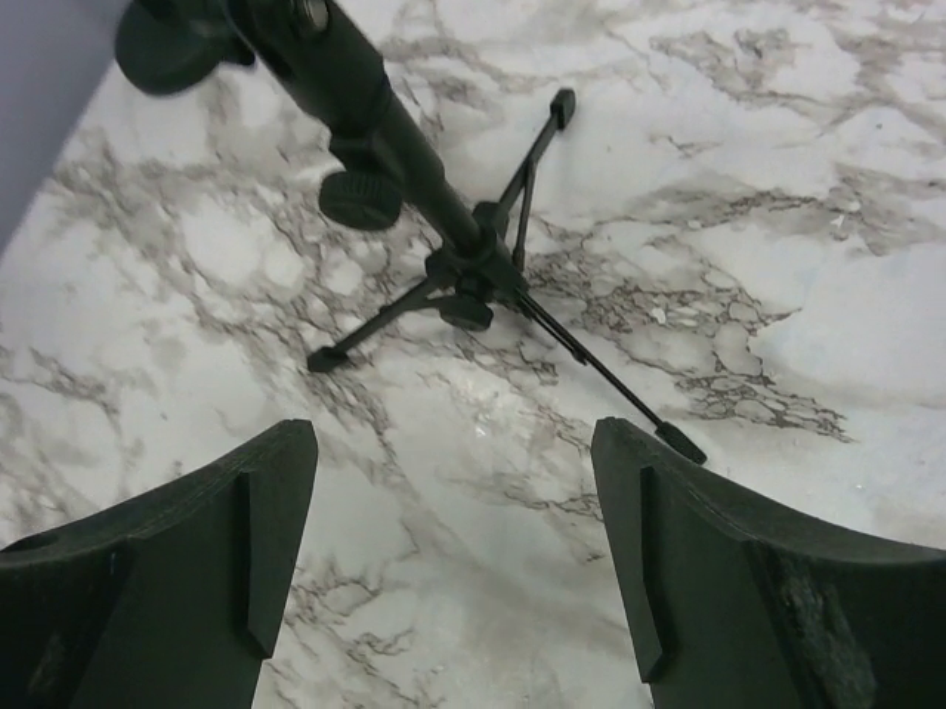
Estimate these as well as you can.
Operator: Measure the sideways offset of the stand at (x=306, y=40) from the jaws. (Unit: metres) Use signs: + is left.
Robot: +0.029
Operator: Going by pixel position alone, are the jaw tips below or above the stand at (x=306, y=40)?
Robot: below
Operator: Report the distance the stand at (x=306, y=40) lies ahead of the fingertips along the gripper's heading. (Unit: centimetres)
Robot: 4.7
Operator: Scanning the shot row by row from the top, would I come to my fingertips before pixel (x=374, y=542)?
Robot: yes
